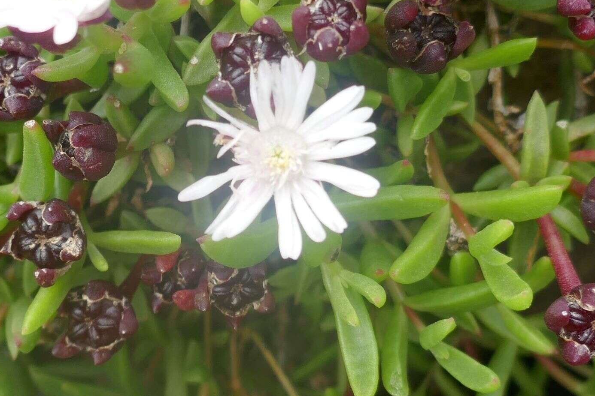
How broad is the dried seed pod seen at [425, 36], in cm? It measures about 1.1 cm.
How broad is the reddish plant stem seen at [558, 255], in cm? It measures about 0.2 cm.
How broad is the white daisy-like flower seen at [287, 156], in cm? It measures about 2.4 cm.
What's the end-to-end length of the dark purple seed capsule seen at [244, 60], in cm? Approximately 1.2 cm.
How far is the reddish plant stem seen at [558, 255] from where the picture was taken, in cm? 13.0 cm, roughly.
